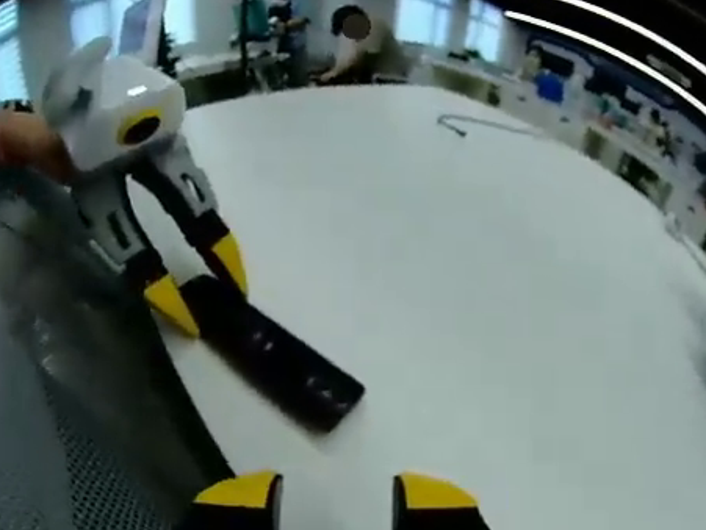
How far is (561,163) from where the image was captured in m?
0.649

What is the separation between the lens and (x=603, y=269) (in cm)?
34.0

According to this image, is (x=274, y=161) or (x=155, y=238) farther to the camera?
(x=274, y=161)

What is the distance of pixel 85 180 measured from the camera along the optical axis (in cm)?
15.1

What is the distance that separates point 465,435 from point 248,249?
0.747ft

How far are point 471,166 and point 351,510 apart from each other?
497 mm

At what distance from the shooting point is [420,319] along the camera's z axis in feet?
0.794

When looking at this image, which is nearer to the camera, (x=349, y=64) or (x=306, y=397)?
(x=306, y=397)

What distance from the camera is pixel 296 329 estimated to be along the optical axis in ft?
0.733

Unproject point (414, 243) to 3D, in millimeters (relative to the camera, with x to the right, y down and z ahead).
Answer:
(58, -22, 315)

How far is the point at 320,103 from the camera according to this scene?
69.7 centimetres

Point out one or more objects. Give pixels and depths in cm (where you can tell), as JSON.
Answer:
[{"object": "thin cable", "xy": [467, 119]}, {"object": "worktop", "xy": [503, 319], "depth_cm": 25.2}, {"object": "remote", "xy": [284, 361], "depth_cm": 18.4}]

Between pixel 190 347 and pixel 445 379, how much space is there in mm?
173

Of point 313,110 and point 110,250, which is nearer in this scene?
point 110,250

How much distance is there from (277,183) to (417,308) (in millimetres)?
229

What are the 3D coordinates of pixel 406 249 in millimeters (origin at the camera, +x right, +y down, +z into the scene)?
(49, -15, 305)

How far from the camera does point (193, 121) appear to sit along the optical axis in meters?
0.587

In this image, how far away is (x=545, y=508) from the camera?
136mm
